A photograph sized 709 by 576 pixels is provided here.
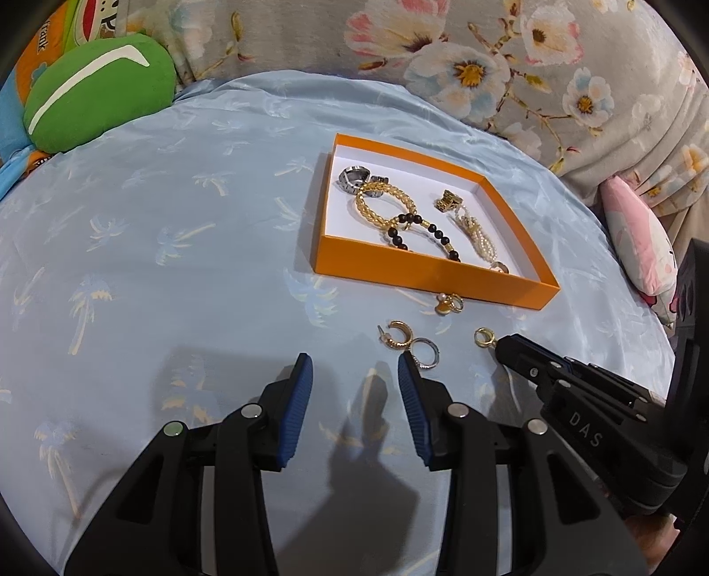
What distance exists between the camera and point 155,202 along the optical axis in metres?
0.183

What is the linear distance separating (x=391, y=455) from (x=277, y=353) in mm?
76

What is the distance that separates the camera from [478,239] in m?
0.246

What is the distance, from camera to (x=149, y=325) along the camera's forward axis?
0.118m

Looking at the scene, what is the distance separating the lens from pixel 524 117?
448 millimetres

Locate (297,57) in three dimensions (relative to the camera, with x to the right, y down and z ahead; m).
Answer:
(-0.113, -0.458, 0.388)

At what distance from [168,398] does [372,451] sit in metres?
0.100

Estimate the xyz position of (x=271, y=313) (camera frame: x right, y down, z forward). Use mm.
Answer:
(-46, 14, 147)

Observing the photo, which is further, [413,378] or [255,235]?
[255,235]

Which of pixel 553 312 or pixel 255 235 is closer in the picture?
pixel 255 235

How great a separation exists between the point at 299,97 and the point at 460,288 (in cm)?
44.3

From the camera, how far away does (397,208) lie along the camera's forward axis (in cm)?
25.8

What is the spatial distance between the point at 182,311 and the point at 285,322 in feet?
0.198

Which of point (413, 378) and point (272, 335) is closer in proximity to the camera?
point (413, 378)

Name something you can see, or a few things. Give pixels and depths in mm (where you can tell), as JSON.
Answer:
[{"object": "green cushion", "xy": [97, 93]}, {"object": "silver ring", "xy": [427, 352]}, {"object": "charm", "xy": [450, 304], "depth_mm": 183}, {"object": "small gold hoop earring", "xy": [482, 337]}, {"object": "pink pillow", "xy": [642, 249]}, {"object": "gold half-hoop earring", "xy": [397, 339]}]

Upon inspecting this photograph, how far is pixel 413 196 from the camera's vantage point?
0.931 feet

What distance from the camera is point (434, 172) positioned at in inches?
12.73

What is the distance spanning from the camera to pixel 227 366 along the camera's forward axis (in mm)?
120
